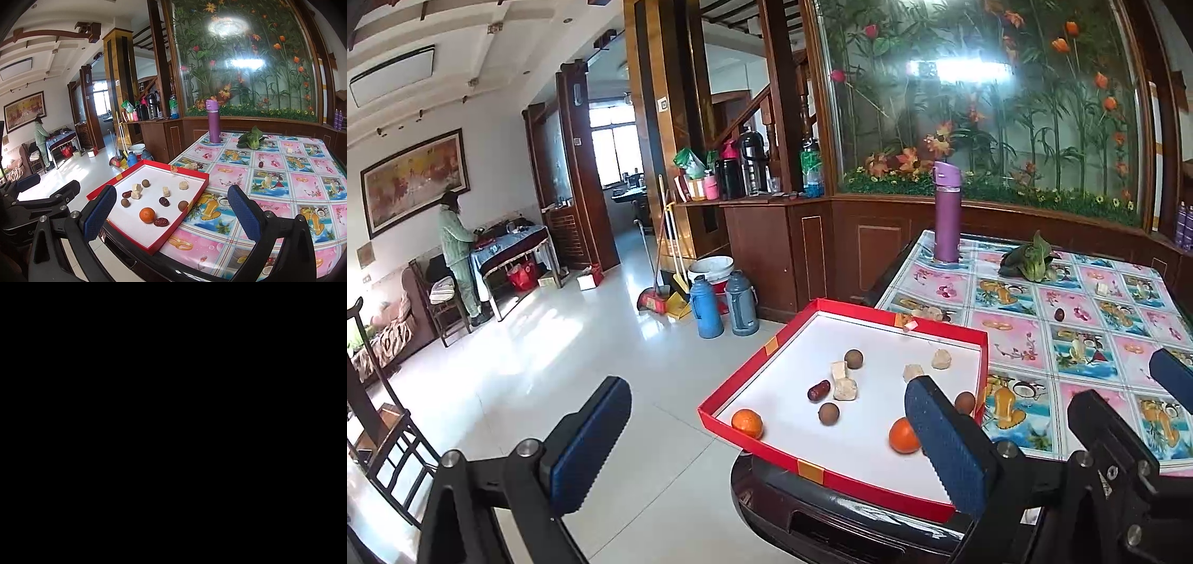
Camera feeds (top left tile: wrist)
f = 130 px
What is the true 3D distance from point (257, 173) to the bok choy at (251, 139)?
19.9 centimeters
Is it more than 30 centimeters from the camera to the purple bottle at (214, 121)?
yes
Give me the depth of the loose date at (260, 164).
38.6 centimeters
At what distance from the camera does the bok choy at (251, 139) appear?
50.7 centimeters
